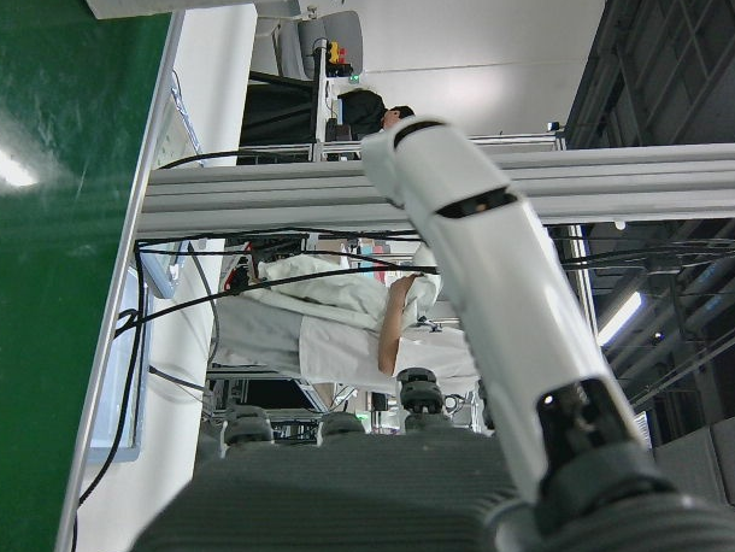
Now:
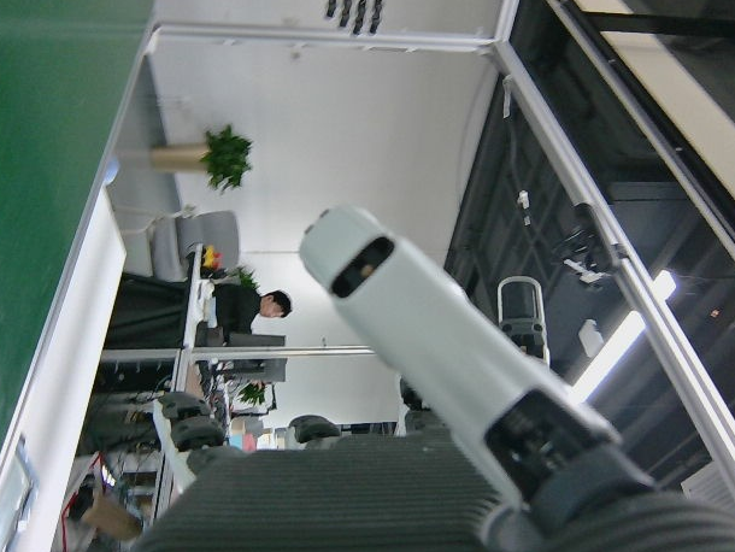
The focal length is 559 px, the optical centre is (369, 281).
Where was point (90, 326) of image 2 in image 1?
[233, 72]
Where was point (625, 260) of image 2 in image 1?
out of view
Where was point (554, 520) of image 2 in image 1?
on the gripper
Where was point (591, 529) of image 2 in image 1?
on the gripper
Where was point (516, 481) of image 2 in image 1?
on the gripper
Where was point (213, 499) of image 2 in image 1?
on the gripper
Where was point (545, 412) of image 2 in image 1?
on the gripper
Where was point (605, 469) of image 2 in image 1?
on the gripper
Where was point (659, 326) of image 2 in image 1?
out of view
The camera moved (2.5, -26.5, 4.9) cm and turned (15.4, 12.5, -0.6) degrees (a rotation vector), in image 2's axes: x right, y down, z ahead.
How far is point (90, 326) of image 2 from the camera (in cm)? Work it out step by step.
In image 1: (233, 72)
Lens distortion: small
Corrected for the turn = (233, 72) rotated by (-15.4, -12.5, 0.6) degrees = (109, 220)
Shift in y = 220 - 326 = -106 px
Pixels from centre = 220 - 281 = -61 px
Depth = (focal length * move down - pixels from centre * move ahead) / shift = (559 * (-26.5) - (-61) * 4.9) / (-106) = (-14813.5 - (-298.9)) / (-106) = -14514.6 / (-106) = 136.9 cm
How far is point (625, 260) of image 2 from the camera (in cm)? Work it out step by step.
In image 1: out of view, so can't triangulate
Depth by eye ≈ 80.6 cm
